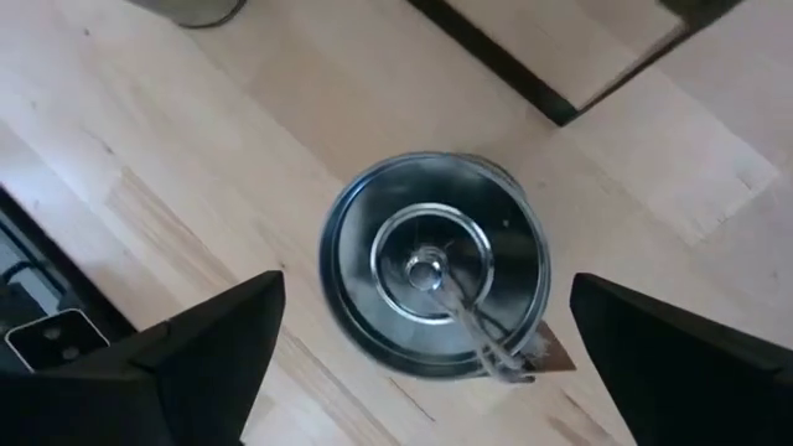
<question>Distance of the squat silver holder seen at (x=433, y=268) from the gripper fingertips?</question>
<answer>2.1 cm.</answer>
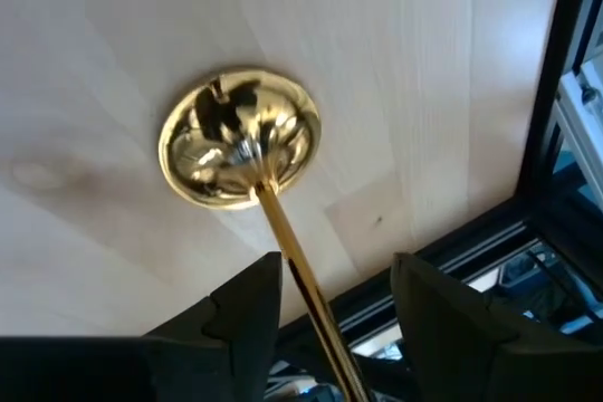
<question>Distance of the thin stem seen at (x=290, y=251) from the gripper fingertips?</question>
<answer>2.5 cm.</answer>
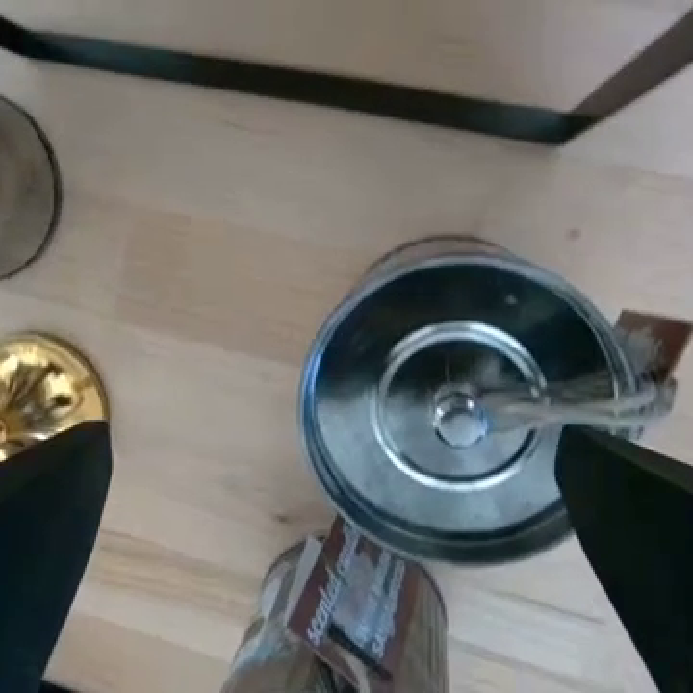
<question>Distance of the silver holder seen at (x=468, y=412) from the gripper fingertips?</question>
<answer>4.8 cm.</answer>
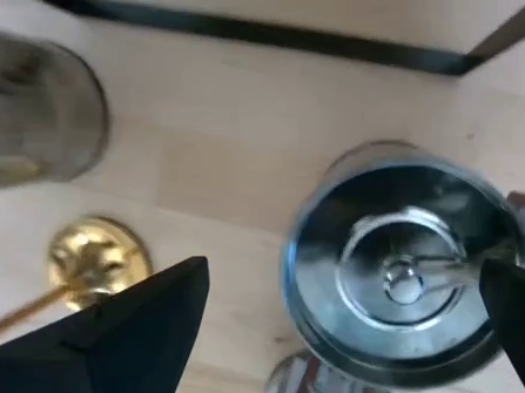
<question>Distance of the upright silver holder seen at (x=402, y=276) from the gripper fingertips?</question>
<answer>1.8 cm.</answer>
